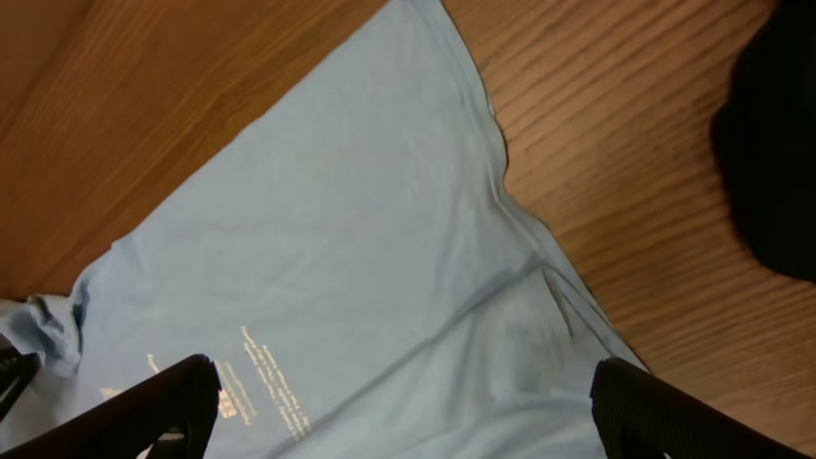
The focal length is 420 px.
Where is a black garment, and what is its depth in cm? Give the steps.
Pixel: (763, 126)
Edges: (763, 27), (763, 263)
Apparent size = 263 - 27 = 236 px
Physical size: about 11.6 cm
Depth = focal length * physical size / apparent size = 420 * 11.6 / 236 = 20.6 cm
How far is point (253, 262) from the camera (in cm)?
33.9
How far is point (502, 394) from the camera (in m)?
0.277
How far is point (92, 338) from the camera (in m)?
0.422
